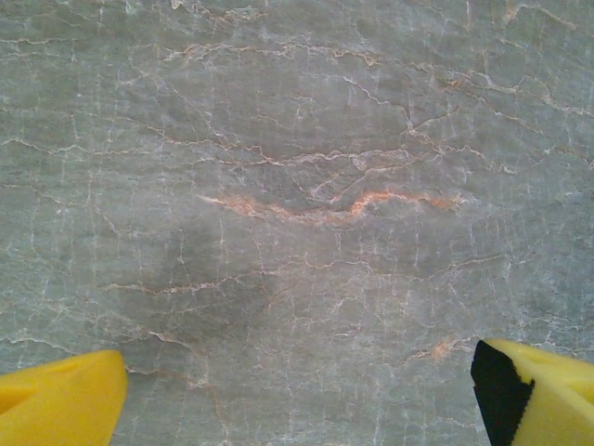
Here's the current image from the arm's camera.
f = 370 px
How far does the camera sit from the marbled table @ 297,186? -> Estimated at 22.3 centimetres.
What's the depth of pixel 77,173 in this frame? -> Pixel 77,173 sits about 19.0 centimetres away.
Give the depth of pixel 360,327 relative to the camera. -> The depth is 22.9 centimetres.
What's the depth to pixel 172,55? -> Pixel 172,55 sits about 20.7 centimetres away.
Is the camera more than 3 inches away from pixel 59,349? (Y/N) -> Y.
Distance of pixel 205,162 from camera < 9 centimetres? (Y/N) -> N.
